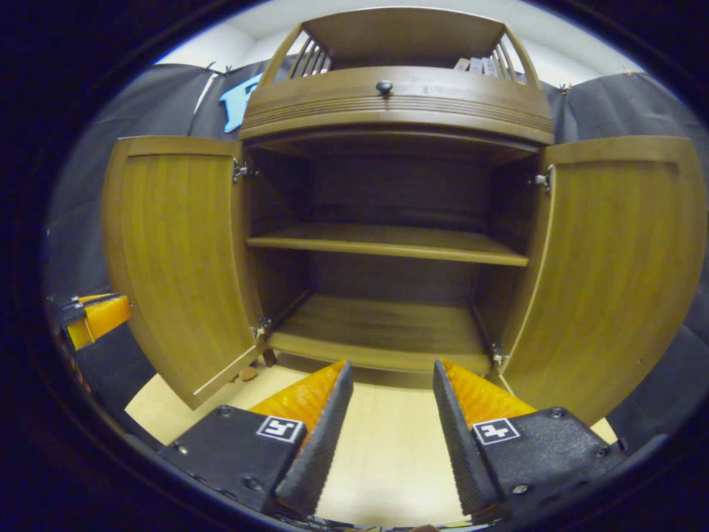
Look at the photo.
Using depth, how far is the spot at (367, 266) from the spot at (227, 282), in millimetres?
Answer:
440 millimeters
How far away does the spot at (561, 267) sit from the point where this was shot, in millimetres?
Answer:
240 millimeters
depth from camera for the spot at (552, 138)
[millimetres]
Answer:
225 millimeters
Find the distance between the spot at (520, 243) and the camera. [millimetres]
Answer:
367 millimeters
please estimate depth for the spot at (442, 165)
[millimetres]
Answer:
573 millimeters
